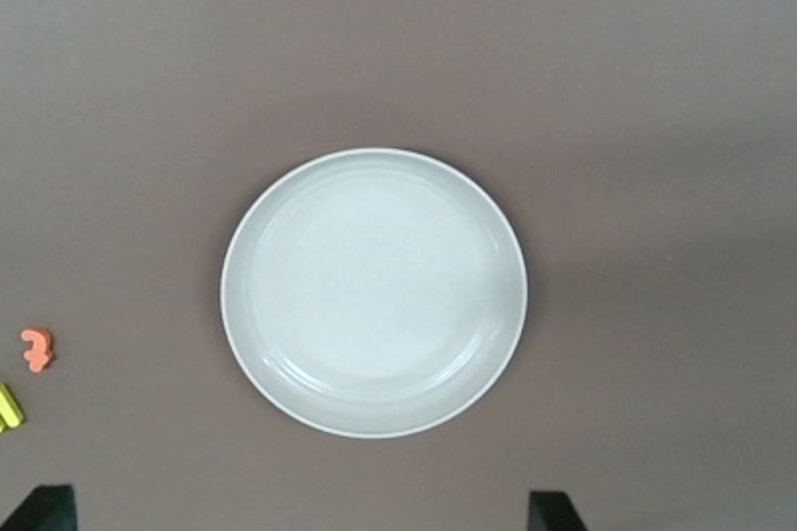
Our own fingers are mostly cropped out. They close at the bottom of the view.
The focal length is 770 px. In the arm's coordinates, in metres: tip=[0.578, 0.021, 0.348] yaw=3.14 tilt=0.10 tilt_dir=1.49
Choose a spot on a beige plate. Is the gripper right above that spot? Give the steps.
Beige plate: pixel (371, 290)
Going straight down, the gripper lands at: (341, 207)
Gap right in the picture ~ 0.019 m
Gap up in the picture ~ -0.057 m
Picture right, in the arm's axes = (cos(yaw), sin(yaw)) = (cos(3.14), sin(3.14)) = (-1.000, 0.002)
Picture up, in the arm's axes = (-sin(yaw), cos(yaw)) = (-0.002, -1.000)
Move = gap right * picture right + gap up * picture up = 0.019 * (-1.000, 0.002) + (-0.057) * (-0.002, -1.000) = (-0.019, 0.057) m
New position = tip + move = (0.578, 0.021) + (-0.019, 0.057) = (0.559, 0.078) m
Distance to move = sqrt((-0.019)**2 + 0.057**2) = 0.060 m
Lined up (within 0.02 m)? 0.060 >= 0.02, so no
